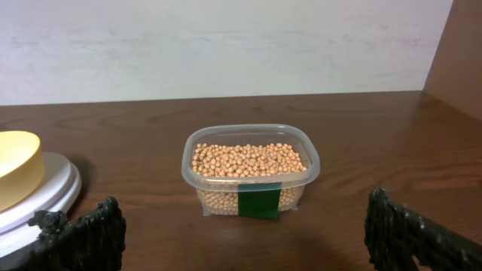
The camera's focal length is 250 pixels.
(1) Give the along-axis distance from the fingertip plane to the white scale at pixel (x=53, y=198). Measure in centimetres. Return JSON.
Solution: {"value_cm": 15.2}
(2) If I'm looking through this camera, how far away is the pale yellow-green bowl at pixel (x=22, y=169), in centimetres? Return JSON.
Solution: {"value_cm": 25.8}
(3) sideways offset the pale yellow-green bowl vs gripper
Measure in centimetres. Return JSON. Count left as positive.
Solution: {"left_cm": 23.1}
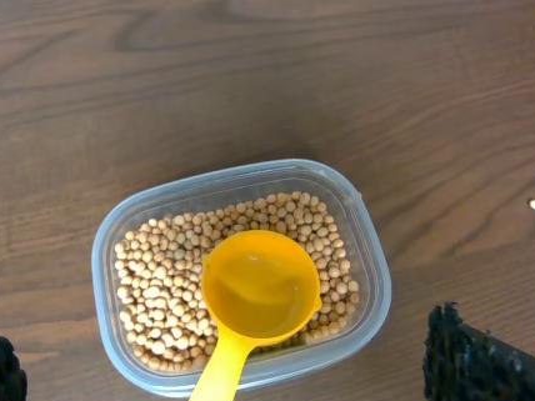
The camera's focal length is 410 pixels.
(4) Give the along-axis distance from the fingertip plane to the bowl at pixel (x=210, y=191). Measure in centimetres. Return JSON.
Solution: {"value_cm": 16.1}
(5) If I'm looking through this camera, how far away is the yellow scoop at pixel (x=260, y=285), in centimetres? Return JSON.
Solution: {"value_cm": 23.3}
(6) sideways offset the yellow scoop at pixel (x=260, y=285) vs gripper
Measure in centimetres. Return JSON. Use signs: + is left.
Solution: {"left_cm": -2.9}
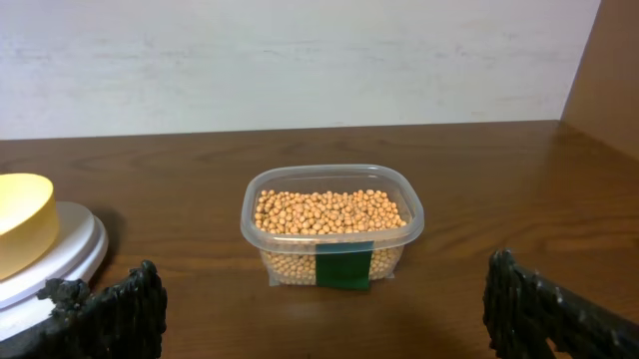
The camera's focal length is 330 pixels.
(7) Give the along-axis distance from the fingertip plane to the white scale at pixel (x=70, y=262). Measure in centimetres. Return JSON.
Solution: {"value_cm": 15.2}
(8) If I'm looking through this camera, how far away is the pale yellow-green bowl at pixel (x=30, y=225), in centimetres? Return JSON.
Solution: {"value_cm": 25.8}
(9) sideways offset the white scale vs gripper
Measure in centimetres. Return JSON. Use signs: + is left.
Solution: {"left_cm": 21.7}
